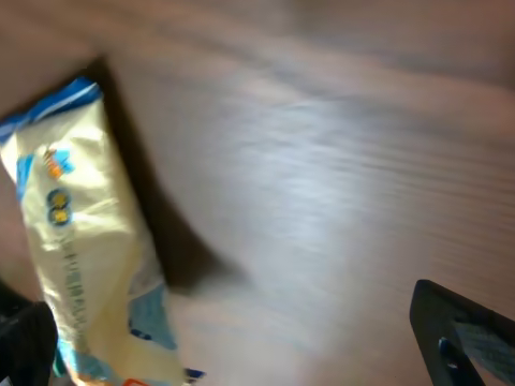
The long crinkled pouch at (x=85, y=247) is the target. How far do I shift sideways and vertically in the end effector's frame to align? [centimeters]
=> left: 7.4 cm, down: 3.4 cm
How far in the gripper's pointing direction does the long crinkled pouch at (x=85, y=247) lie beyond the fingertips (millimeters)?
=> 85 mm
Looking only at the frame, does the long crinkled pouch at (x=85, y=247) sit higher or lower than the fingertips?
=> higher
